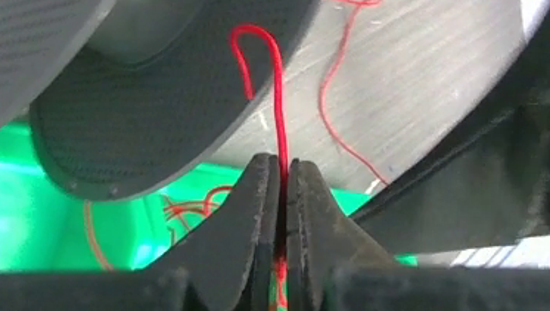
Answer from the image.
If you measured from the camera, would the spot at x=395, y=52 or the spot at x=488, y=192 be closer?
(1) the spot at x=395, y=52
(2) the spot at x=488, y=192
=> 2
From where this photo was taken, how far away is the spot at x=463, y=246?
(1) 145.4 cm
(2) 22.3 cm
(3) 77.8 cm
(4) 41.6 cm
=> 2
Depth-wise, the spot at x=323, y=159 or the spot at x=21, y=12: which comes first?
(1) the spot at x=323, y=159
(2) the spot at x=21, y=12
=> 2
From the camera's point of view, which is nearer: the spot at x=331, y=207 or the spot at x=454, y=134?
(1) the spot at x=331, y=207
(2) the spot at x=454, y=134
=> 1
